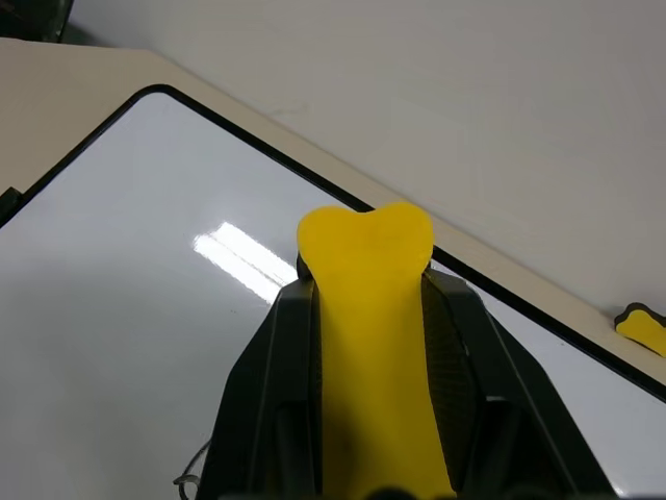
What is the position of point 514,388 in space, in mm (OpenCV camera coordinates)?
(29, 22, 63)

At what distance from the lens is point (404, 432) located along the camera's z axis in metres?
0.086

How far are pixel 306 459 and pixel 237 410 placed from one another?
0.043 feet

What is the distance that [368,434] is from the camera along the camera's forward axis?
0.085 meters

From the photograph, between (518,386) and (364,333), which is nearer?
(518,386)

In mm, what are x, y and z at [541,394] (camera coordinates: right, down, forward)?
(33, 23, 63)

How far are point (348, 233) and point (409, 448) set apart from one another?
0.162ft

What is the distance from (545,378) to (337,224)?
5.5 centimetres

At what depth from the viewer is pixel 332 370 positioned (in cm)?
8.9

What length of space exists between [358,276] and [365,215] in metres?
0.016

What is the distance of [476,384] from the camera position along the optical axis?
0.063 meters

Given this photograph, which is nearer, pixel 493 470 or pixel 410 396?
pixel 493 470

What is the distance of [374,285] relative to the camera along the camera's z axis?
3.80 inches

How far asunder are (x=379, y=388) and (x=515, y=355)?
0.031 m

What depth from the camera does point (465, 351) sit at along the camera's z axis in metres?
0.067

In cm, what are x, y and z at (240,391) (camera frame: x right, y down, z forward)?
(-1.4, 2.2, 6.4)

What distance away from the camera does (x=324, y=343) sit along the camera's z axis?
0.090 meters

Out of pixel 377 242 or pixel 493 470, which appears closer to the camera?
pixel 493 470

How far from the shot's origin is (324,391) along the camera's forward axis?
0.286 feet

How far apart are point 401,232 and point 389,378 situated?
35 mm

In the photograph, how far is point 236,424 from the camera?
0.196 ft
